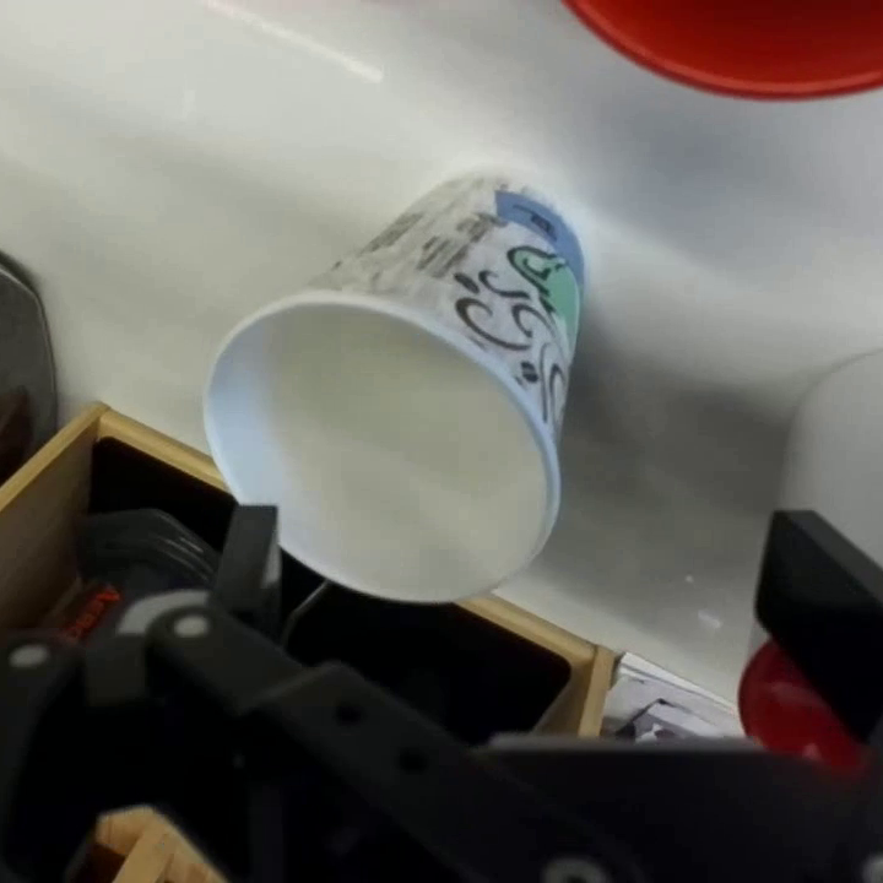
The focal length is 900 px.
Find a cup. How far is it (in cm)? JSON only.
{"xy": [386, 390], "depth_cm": 20.8}
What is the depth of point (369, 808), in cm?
8.0
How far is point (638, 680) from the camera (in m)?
0.372
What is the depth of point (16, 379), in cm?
37.1
